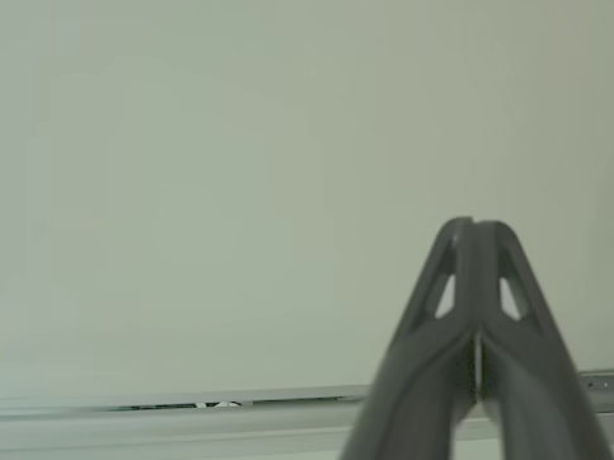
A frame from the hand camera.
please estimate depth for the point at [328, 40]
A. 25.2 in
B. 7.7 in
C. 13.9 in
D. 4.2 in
A

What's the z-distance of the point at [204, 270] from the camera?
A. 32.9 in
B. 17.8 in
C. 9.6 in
A

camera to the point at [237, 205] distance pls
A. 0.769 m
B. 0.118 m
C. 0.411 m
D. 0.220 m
A

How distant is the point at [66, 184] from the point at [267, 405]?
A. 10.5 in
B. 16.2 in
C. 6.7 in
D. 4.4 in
B

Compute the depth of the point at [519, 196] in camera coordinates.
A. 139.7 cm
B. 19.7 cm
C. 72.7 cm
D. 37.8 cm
C

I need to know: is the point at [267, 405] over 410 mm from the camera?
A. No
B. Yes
B

